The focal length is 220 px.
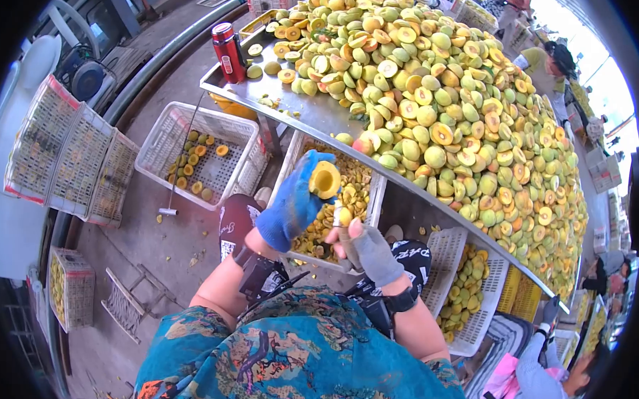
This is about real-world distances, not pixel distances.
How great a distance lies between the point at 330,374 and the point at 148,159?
1.016m

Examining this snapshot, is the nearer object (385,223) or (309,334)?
(309,334)

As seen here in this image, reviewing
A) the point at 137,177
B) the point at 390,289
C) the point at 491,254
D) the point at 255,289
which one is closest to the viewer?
the point at 255,289

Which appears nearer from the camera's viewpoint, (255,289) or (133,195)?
(255,289)

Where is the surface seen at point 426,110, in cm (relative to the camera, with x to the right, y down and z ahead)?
(28.9, -24.0, 50.1)

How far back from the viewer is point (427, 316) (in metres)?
0.307

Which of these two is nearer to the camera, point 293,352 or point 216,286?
point 293,352

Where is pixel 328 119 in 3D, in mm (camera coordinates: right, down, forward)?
(28, -242, 624)

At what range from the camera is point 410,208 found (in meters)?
0.966

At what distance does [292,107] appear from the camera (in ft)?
2.068

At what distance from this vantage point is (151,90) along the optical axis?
976mm

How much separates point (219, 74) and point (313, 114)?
1.263ft

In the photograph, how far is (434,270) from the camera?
0.783 metres

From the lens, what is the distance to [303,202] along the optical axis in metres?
0.307

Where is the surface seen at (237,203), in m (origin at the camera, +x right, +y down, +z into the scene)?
(-0.194, 0.010, 0.492)

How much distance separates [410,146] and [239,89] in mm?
576

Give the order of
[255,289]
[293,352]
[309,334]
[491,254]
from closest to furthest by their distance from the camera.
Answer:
[293,352] → [309,334] → [255,289] → [491,254]

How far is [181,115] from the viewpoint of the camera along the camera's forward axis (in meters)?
0.810

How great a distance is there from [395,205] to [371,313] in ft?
2.439

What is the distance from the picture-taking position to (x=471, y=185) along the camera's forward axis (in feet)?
1.710

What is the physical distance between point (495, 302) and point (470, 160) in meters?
0.653

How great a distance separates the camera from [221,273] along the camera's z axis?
316mm

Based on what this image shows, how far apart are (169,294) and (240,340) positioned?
88.9cm
